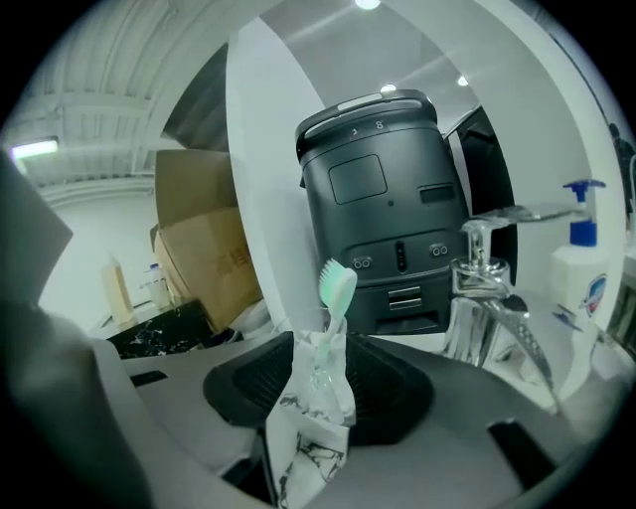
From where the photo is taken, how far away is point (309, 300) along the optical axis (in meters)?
0.74

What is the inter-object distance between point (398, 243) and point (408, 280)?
11.9 cm

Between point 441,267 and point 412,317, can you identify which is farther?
point 412,317

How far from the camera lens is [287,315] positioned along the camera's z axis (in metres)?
0.57

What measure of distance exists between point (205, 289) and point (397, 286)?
0.69 metres

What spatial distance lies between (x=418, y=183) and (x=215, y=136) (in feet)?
7.44

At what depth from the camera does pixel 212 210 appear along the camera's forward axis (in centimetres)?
57.4

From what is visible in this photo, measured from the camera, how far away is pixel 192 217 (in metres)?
0.49

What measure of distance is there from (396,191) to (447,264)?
0.27m

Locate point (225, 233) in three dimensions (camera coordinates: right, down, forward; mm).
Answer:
(-429, -101, 613)

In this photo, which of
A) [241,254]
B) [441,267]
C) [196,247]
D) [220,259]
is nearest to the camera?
[441,267]

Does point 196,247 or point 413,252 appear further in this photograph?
point 196,247

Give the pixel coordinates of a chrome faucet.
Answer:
[482, 289]

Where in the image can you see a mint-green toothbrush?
(336, 287)

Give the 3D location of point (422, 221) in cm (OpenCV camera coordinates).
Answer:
(29.1, -9.6, 36.7)

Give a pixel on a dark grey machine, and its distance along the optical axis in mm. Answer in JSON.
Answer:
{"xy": [383, 219], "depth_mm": 404}

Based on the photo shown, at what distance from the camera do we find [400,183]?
36.6cm

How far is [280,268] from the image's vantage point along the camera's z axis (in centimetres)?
58.0

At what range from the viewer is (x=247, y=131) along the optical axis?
478 mm

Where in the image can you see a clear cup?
(318, 382)

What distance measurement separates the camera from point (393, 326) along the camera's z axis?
454mm
